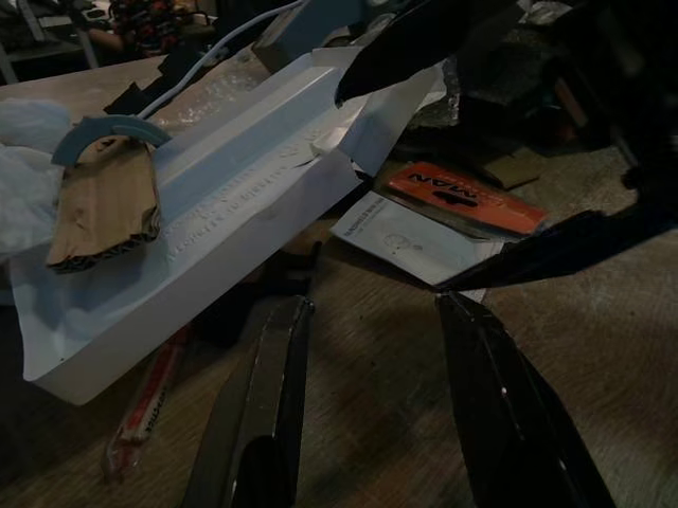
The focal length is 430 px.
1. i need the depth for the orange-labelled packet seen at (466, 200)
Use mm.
About 273mm from the camera.
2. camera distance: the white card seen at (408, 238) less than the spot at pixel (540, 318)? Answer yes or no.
No
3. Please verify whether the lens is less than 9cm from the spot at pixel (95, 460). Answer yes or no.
No
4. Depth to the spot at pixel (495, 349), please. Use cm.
It's about 8.2cm away.
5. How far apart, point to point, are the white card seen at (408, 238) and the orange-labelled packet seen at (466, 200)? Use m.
Roughly 0.055m.
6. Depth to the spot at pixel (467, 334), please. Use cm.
Depth: 9.1cm.
